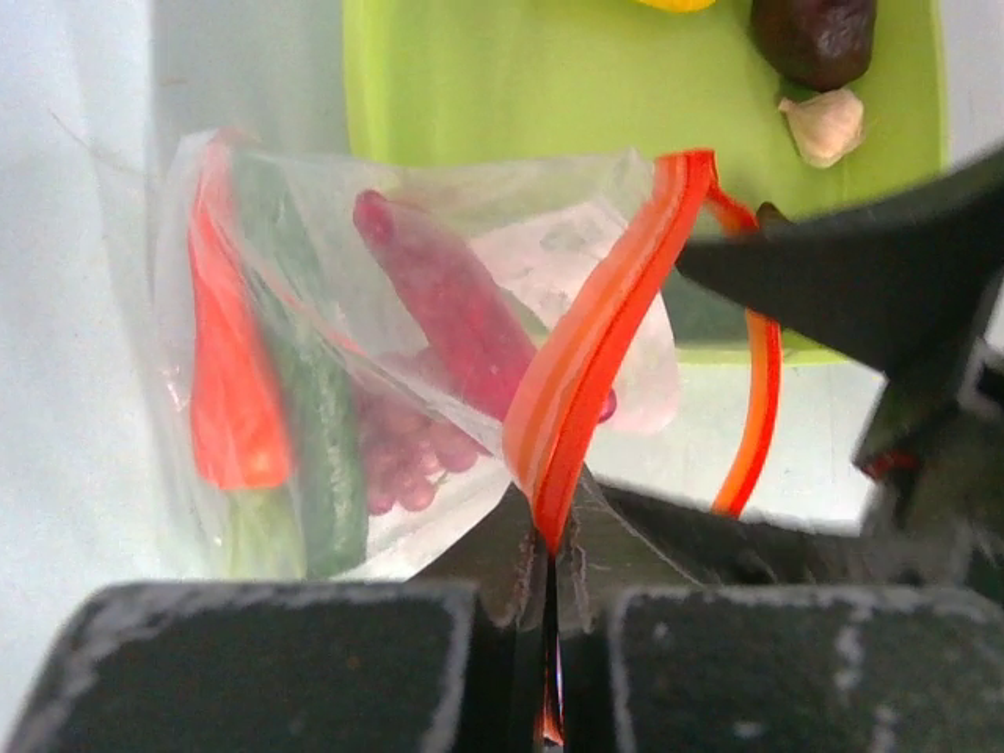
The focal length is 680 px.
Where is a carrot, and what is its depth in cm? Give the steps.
Pixel: (237, 419)
Edge pixels: (194, 200), (248, 488)
Span in the image = √((248 - 194)² + (488 - 200)²) = 293 px
Real span ≈ 12.8 cm
Depth = focal length × real span / span in the image = 680 × 12.8 / 293 = 29.7 cm
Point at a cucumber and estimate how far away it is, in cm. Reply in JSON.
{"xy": [325, 485], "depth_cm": 30.0}
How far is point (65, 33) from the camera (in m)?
0.293
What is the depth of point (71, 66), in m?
0.294
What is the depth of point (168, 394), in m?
0.308
